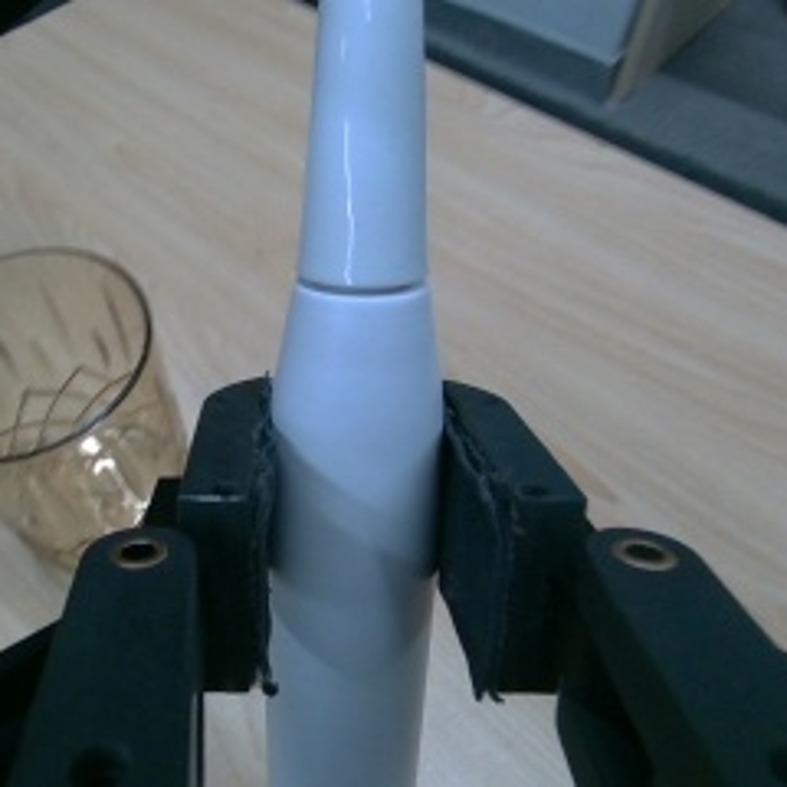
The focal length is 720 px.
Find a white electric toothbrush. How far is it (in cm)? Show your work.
Location: (355, 385)
Edge pixels: (273, 392), (440, 394)
Apparent size = sqrt((440 - 273)^2 + (394 - 392)^2) = 167 px
Actual size ≈ 2.1 cm
Depth = focal length * actual size / apparent size = 720 * 2.1 / 167 = 9.1 cm
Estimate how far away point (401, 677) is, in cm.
9.8
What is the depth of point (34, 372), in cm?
25.9
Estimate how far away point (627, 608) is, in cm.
6.2
